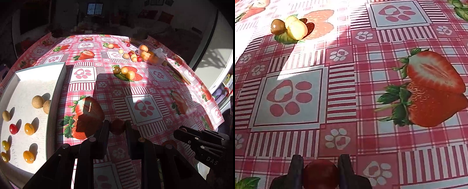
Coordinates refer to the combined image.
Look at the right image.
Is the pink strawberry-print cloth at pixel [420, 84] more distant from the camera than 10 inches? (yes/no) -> No
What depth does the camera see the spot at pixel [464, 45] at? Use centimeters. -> 19.0 centimeters
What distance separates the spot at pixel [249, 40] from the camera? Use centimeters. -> 26.2 centimeters
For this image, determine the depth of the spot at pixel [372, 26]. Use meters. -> 0.228 meters
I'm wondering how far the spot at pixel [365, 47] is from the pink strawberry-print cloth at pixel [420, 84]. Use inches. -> 2.8 inches
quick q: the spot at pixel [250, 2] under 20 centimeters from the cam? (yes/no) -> No
